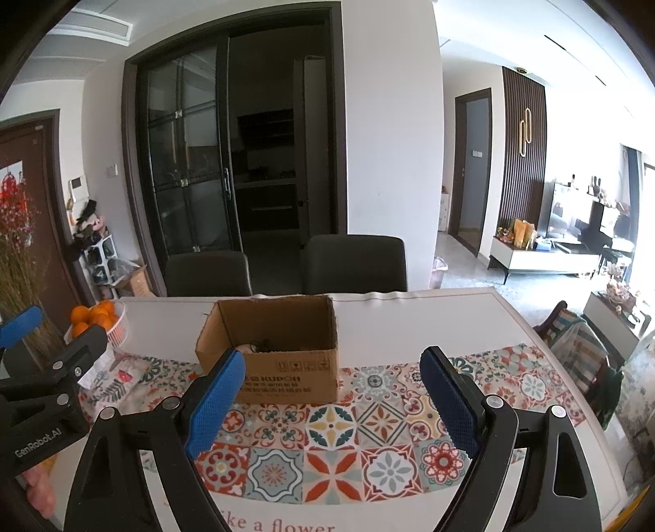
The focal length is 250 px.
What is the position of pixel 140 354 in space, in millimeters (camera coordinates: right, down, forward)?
(-518, 196, 520)

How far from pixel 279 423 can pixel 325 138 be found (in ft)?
5.154

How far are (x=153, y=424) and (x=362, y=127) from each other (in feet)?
4.887

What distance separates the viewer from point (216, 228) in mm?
1614

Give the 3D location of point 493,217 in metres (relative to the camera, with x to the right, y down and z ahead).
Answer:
(1.790, -0.704, 2.301)

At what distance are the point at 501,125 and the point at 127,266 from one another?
3.655 m

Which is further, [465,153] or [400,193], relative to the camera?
[465,153]

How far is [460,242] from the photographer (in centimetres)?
322.7

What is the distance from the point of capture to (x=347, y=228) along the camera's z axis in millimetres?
1513

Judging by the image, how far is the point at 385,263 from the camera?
898 mm

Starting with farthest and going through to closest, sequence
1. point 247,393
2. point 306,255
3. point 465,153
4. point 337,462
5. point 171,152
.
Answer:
1. point 465,153
2. point 171,152
3. point 306,255
4. point 247,393
5. point 337,462

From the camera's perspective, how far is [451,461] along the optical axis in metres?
0.302

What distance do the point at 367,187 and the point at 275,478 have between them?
142.1 cm

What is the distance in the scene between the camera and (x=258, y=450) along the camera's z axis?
0.342m

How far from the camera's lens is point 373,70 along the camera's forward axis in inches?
40.72

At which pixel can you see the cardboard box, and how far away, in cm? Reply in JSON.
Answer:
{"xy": [282, 356], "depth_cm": 35.8}

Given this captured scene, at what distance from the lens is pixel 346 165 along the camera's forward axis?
52.25 inches

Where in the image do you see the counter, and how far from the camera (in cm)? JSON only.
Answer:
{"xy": [430, 311], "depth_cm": 67.8}

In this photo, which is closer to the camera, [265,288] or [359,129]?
[359,129]
